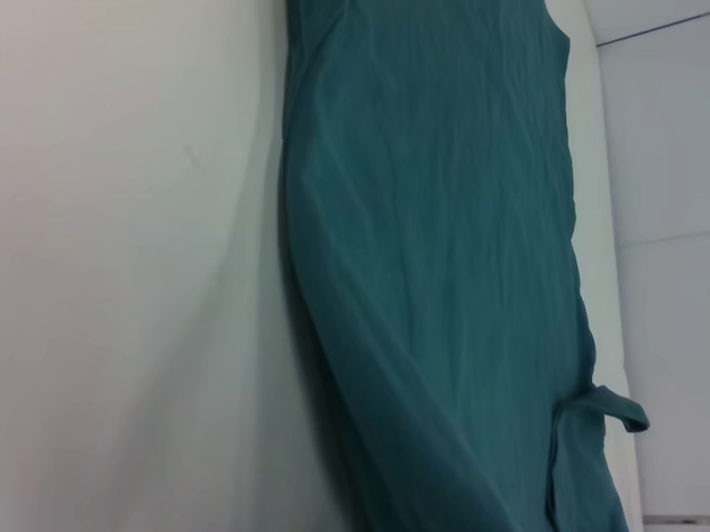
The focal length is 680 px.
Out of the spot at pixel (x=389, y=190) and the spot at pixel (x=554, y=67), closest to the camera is the spot at pixel (x=389, y=190).
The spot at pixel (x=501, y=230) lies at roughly 46.2 cm from the camera.
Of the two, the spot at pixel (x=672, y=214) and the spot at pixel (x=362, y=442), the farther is the spot at pixel (x=672, y=214).
